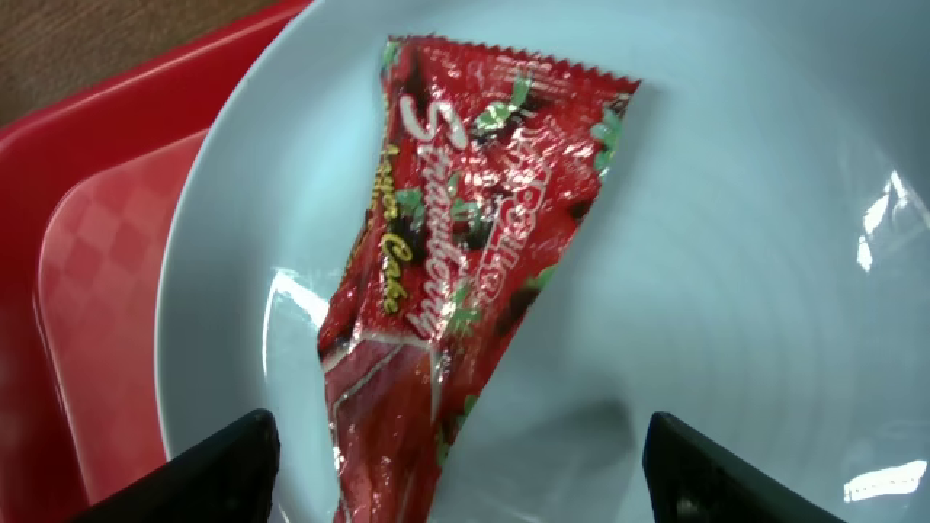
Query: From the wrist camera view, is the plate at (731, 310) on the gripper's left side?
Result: Nope
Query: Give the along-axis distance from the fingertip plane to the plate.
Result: 0.5 inches
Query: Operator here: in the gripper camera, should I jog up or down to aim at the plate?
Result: Up
